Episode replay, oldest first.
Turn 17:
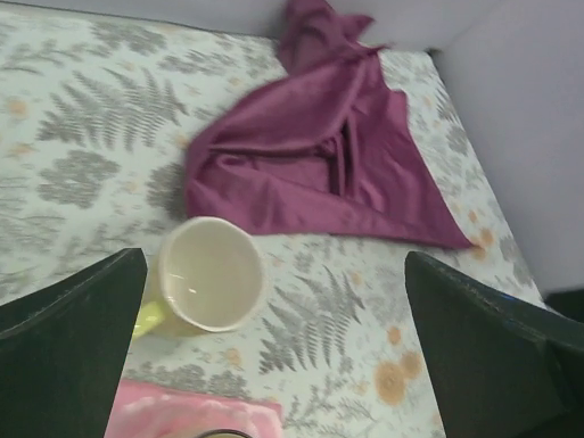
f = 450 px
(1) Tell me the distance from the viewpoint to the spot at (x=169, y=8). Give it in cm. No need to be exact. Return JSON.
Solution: {"answer_cm": 52}
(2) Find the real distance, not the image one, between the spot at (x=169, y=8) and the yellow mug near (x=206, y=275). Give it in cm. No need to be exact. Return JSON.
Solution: {"answer_cm": 33}
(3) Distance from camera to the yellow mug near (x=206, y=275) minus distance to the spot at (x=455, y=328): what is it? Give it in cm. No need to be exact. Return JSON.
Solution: {"answer_cm": 28}
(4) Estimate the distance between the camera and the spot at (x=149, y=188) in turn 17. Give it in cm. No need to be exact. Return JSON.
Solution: {"answer_cm": 44}
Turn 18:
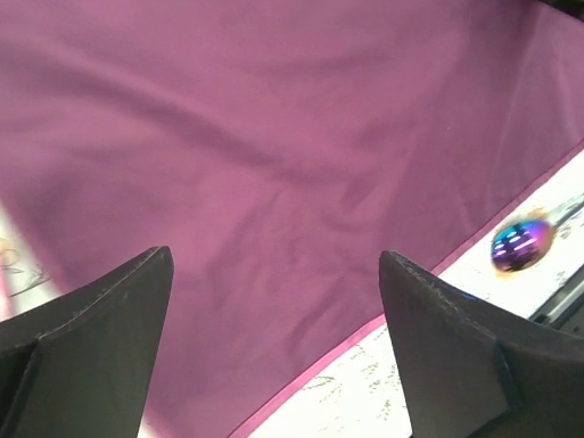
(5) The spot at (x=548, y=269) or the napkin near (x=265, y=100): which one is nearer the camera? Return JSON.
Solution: {"answer": "napkin near (x=265, y=100)"}
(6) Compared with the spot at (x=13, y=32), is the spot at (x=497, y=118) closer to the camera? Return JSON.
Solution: {"answer": false}
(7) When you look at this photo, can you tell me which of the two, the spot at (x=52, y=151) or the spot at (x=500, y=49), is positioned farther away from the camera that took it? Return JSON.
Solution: {"answer": "spot at (x=500, y=49)"}
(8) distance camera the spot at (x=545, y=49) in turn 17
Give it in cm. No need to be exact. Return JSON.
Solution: {"answer_cm": 71}
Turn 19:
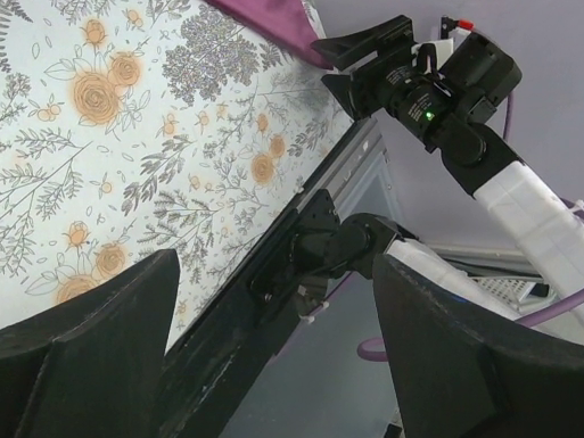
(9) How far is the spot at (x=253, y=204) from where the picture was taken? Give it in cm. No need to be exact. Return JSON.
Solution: {"answer_cm": 53}
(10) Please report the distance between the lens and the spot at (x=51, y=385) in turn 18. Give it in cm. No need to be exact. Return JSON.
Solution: {"answer_cm": 7}
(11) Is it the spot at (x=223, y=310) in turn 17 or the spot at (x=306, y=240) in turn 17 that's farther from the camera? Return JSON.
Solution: {"answer": "spot at (x=306, y=240) in turn 17"}
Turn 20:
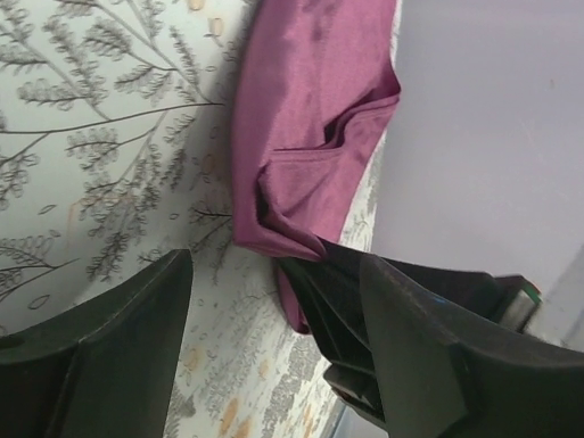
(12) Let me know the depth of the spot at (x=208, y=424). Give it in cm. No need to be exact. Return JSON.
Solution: {"answer_cm": 25}
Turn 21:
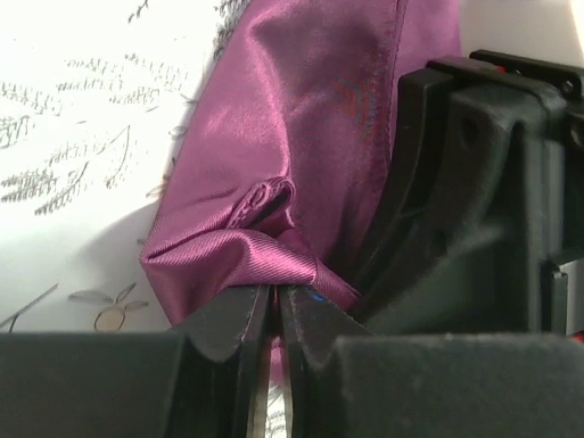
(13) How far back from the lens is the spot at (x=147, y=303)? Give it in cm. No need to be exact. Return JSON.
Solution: {"answer_cm": 13}
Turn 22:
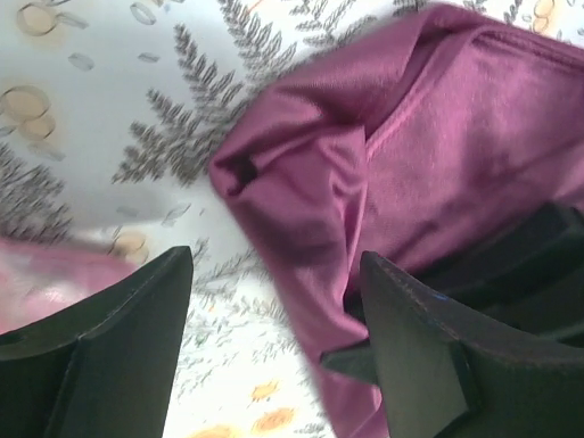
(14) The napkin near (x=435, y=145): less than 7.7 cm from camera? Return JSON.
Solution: {"answer": false}
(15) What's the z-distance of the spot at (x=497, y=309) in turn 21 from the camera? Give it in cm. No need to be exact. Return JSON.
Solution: {"answer_cm": 14}
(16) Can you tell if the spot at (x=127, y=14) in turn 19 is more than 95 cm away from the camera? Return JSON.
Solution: {"answer": false}
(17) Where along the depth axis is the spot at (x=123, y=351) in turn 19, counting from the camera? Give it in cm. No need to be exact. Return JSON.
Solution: {"answer_cm": 10}
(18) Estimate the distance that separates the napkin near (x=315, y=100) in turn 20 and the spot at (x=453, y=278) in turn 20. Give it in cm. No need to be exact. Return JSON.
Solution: {"answer_cm": 14}
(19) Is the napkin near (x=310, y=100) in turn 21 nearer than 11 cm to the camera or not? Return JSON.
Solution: {"answer": false}
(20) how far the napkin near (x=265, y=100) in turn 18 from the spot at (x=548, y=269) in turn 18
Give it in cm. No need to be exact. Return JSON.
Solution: {"answer_cm": 30}
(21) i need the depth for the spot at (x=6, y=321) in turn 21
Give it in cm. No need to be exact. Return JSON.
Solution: {"answer_cm": 11}
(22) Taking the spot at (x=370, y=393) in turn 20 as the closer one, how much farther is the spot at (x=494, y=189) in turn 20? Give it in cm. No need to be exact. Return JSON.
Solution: {"answer_cm": 33}
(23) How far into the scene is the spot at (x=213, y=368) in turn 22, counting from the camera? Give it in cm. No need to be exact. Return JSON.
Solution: {"answer_cm": 23}
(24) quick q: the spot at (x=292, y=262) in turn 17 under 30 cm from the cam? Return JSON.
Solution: {"answer": false}
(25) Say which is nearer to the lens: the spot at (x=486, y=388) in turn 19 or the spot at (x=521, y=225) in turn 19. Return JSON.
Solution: {"answer": "spot at (x=486, y=388) in turn 19"}
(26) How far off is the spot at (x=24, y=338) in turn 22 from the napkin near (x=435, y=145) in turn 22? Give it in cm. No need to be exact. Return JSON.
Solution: {"answer_cm": 16}
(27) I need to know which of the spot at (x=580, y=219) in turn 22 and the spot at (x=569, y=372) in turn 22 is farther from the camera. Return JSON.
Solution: {"answer": "spot at (x=580, y=219) in turn 22"}
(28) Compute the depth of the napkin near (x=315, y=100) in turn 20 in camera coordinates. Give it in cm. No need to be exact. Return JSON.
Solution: {"answer_cm": 27}
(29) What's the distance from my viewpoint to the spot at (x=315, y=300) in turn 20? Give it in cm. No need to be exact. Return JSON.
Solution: {"answer_cm": 23}
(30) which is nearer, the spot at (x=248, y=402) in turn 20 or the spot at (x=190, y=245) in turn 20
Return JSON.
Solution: {"answer": "spot at (x=190, y=245) in turn 20"}
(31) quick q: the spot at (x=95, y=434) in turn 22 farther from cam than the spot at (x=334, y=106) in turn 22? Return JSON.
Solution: {"answer": false}
